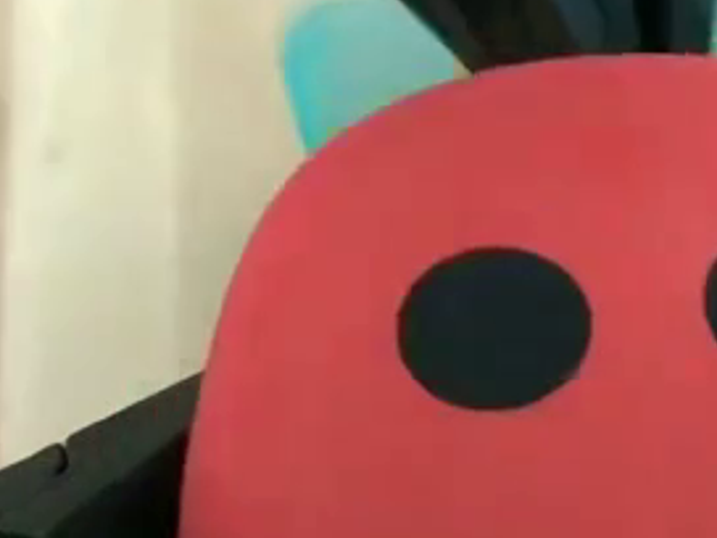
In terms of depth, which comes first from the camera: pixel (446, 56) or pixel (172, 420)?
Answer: pixel (172, 420)
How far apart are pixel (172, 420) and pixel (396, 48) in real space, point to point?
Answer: 21.7 centimetres
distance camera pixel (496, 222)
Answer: 7.3 centimetres
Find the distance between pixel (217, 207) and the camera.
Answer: 26.9 centimetres
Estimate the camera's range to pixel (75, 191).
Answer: 27.1 centimetres
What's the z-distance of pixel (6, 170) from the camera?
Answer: 27.4 centimetres
